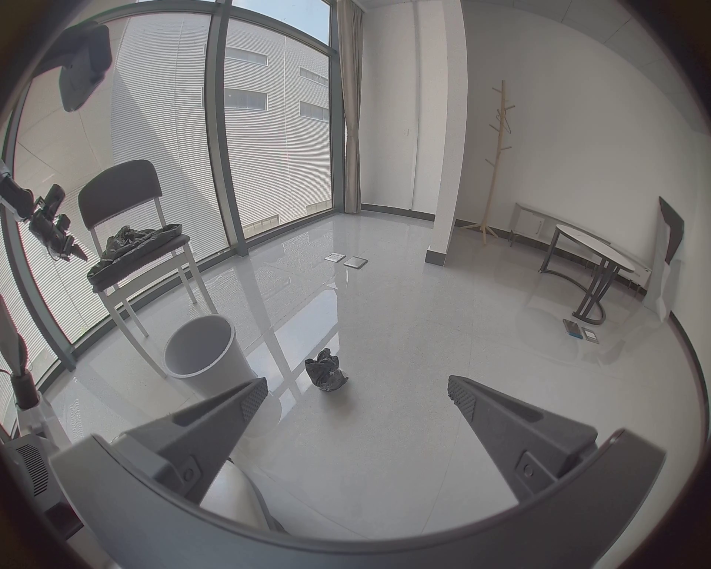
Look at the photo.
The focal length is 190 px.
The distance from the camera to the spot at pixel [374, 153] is 2169 millimeters.
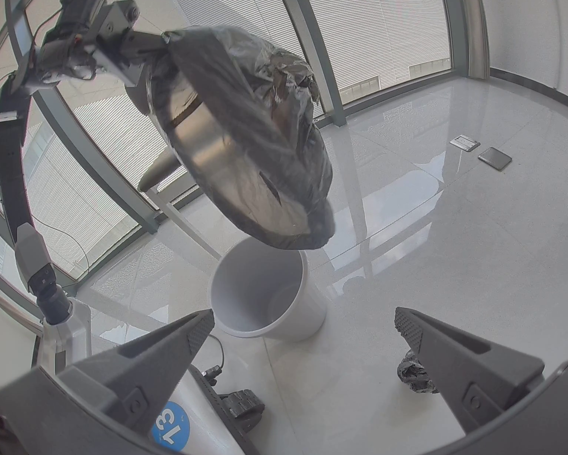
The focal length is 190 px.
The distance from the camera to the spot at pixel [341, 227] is 656 millimeters.
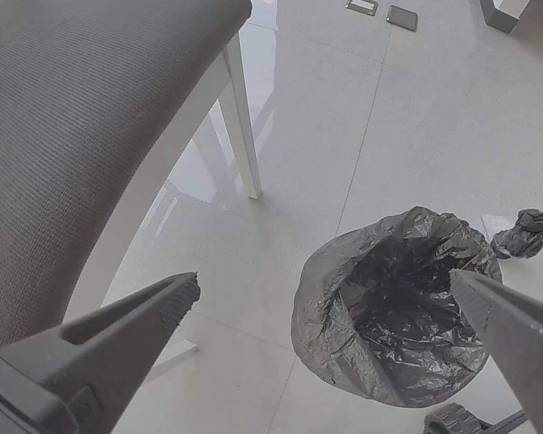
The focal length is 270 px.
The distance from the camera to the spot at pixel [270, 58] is 728 millimeters.
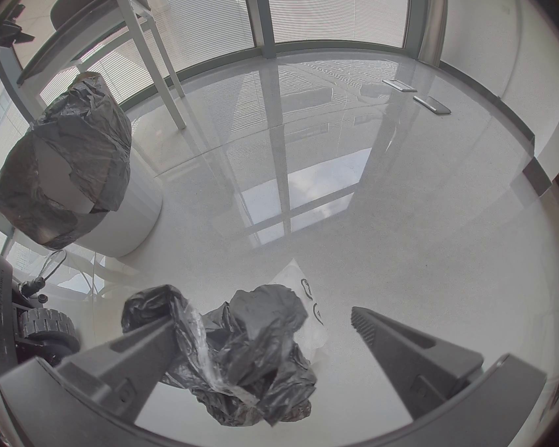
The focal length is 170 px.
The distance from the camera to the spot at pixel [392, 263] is 218 millimeters.
